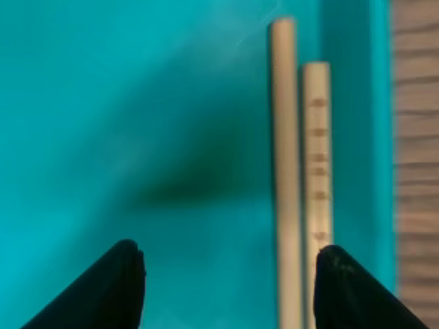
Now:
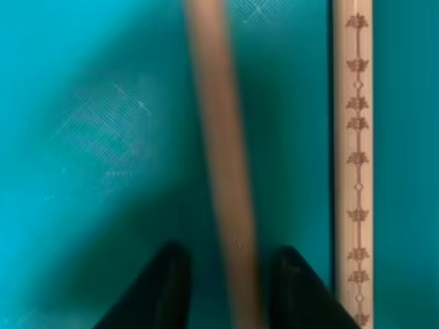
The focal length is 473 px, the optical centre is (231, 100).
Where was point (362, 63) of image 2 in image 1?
[322, 130]
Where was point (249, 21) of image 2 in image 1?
[245, 100]
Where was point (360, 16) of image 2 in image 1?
[320, 99]
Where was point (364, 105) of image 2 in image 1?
[324, 160]
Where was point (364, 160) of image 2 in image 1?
[325, 195]
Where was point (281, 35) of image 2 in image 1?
[267, 110]
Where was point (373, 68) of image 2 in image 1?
[330, 133]
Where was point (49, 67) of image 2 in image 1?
[105, 131]
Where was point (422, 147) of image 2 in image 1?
[363, 188]
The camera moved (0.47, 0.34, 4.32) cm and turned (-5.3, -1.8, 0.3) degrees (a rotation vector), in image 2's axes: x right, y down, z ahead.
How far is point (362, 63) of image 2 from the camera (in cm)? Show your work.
Match in image 1: (322, 130)
Lens distortion: small
With the camera's turn undone = (322, 130) rotated by (5.3, 1.8, -0.3) degrees = (337, 86)
Disparity in x = 337 - 362 = -25 px
Pixels from centre = 337 - 231 = 106 px
Depth = (focal length * move right - pixels from centre * move ahead) / disparity = (473 * 0.47 - 106 * 4.32) / (-25) = (222.31 - 457.92) / (-25) = -235.61 / (-25) = 9.4 cm
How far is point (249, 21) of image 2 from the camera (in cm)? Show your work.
Match in image 1: (245, 100)
Lens distortion: small
With the camera's turn undone = (245, 100) rotated by (5.3, 1.8, -0.3) degrees = (260, 56)
Disparity in y = 56 - 21 = 35 px
Pixels from centre = 56 - 100 = -44 px
Depth = (focal length * move down - pixels from centre * move ahead) / disparity = (473 * 0.34 - (-44) * 4.32) / 35 = (160.82 - (-190.08)) / 35 = 350.9 / 35 = 10.0 cm
